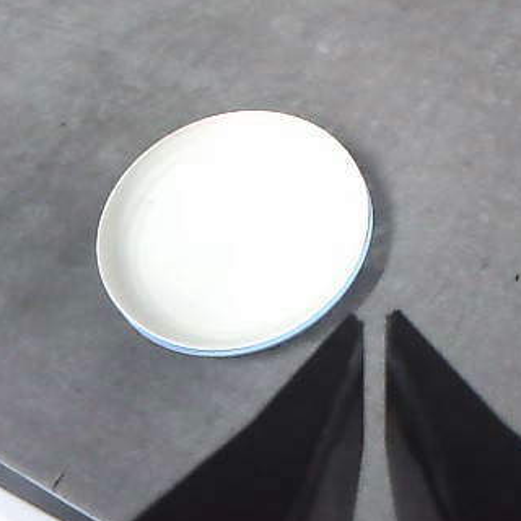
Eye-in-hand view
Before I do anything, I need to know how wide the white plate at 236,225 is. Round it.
20 cm.

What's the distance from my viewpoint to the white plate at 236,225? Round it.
56 cm.

